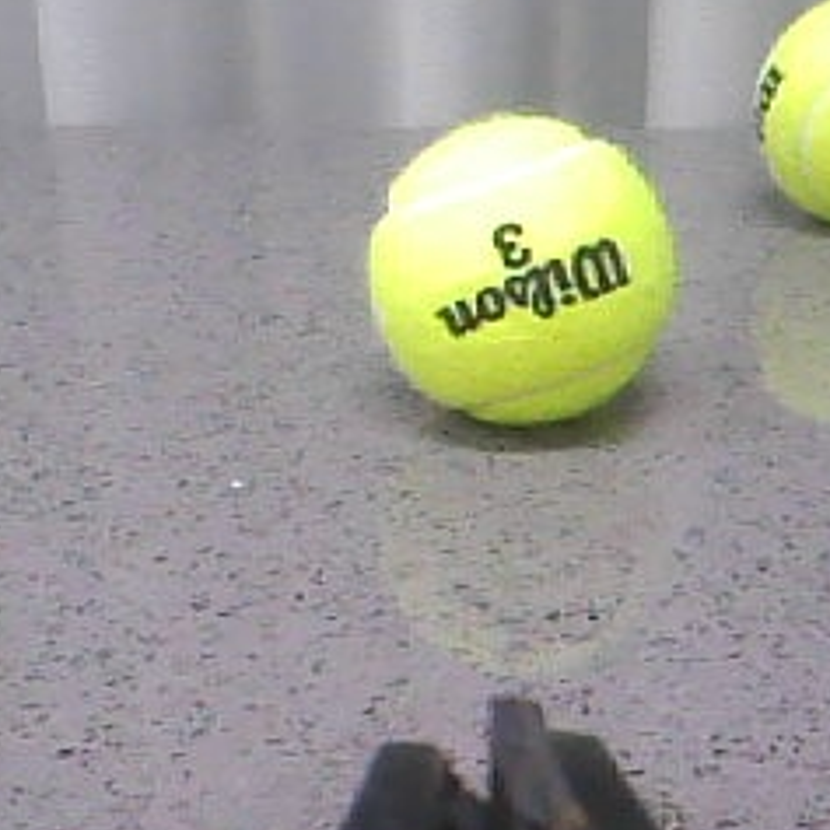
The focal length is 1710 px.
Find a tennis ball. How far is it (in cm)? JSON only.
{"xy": [520, 250], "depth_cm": 35.8}
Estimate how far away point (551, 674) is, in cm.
29.4
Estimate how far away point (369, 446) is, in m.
0.384
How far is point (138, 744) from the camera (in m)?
0.277
